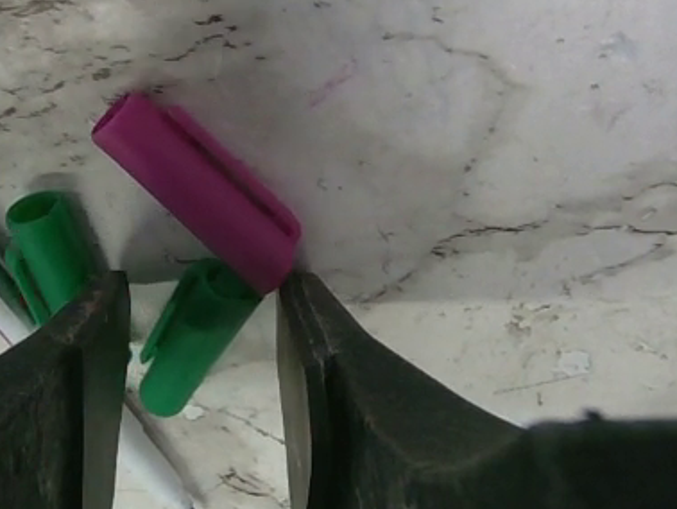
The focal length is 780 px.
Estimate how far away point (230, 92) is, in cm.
12.7
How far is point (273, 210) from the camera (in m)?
0.136
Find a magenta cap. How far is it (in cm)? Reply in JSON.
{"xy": [158, 142], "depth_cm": 12.7}
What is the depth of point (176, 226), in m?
0.146
